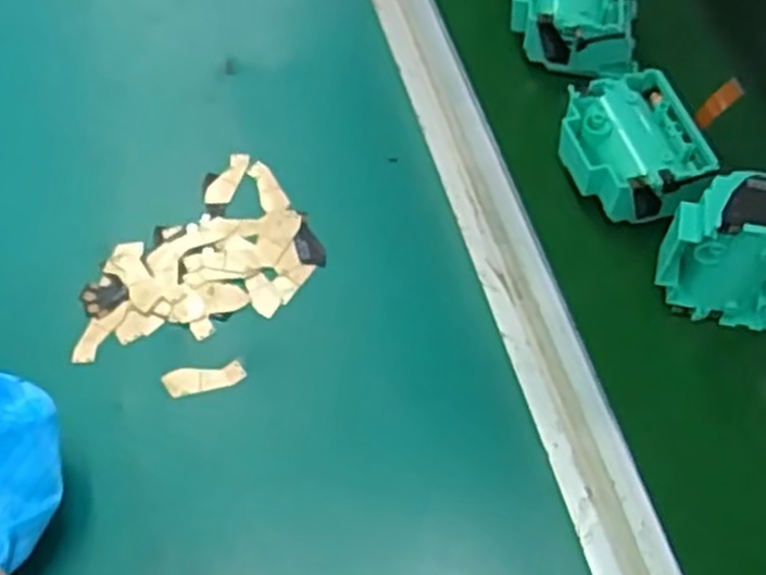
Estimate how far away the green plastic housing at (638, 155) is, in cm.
45.0
